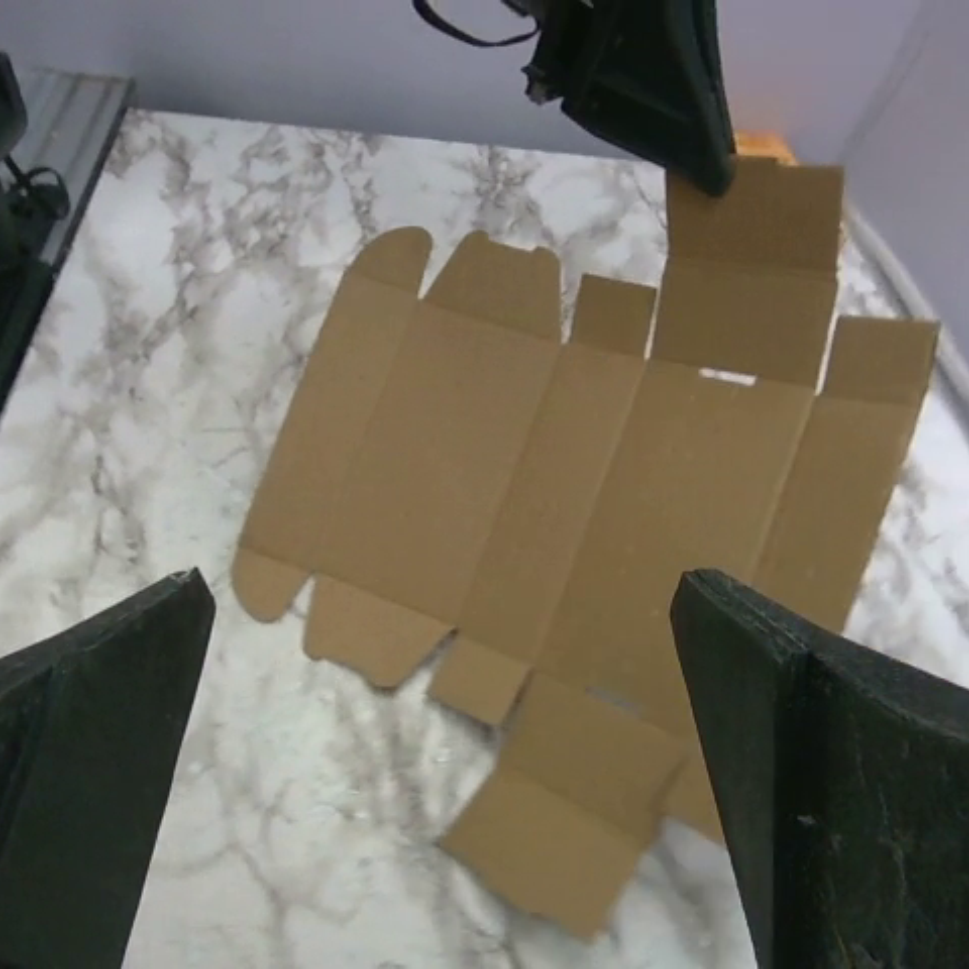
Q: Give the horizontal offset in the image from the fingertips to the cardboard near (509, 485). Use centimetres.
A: 2.8 cm right
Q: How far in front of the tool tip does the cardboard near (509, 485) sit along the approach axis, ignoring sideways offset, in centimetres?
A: 19.7 cm
